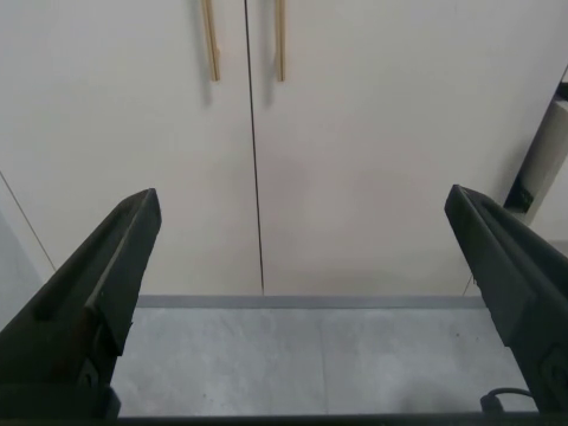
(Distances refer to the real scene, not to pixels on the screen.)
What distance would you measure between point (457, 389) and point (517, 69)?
1.894 feet

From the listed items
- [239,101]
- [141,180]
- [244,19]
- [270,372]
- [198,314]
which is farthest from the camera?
[198,314]

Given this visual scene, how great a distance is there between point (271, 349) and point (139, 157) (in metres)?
0.476

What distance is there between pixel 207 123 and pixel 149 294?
397 millimetres

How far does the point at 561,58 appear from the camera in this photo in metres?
0.494

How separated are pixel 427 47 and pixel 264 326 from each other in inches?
24.66

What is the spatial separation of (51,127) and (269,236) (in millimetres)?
374

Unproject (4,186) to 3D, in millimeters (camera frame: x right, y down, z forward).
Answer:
(-449, -43, 600)

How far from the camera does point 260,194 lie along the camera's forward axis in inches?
24.48

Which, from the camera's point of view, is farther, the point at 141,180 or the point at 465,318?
the point at 465,318

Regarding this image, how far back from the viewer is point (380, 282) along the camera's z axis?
2.483ft

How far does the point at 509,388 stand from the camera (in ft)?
2.374

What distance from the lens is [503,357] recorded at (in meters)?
0.789

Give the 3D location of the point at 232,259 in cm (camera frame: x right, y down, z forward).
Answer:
(-9.6, 8.9, 71.4)

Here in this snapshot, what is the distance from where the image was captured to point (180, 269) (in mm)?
726

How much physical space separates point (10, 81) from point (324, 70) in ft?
1.367

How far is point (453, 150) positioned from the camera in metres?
0.575

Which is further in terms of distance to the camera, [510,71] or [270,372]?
[270,372]

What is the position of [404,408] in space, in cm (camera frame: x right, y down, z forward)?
(22.4, 36.7, 70.9)

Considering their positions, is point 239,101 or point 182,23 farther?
point 239,101

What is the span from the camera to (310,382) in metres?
0.746

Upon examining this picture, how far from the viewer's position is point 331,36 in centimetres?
47.3

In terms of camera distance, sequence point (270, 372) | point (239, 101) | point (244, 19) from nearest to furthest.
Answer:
point (244, 19) < point (239, 101) < point (270, 372)
